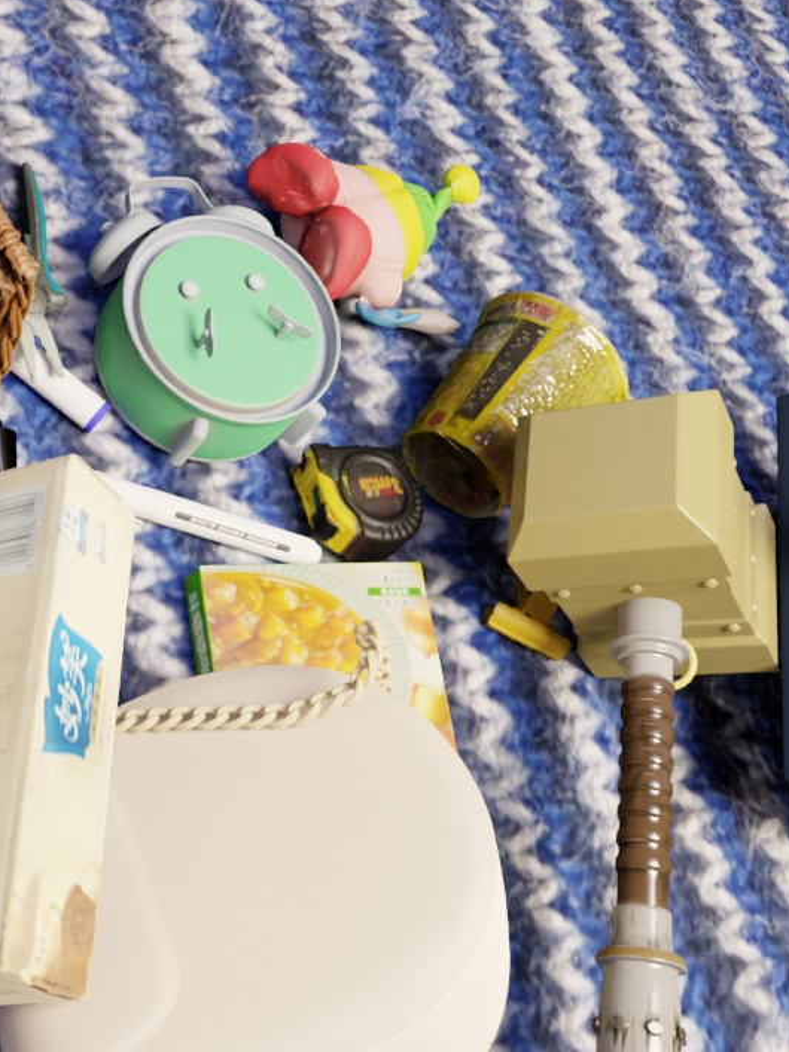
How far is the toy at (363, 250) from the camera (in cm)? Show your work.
Opposite edges: (251, 163), (476, 199)
Physical size ≈ 13.3 cm
Apparent size = √((476 - 251)² + (199 - 163)²) = 228 px
Focal length ≈ 1370 px
Depth = focal length · physical size / apparent size = 1370 · 13.3 / 228 = 79.9 cm
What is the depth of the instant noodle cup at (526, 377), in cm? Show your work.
Opposite edges: (414, 475), (590, 320)
Physical size ≈ 13.4 cm
Apparent size = √((590 - 414)² + (475 - 320)²) = 235 px
Depth = focal length · physical size / apparent size = 1370 · 13.4 / 235 = 78.1 cm
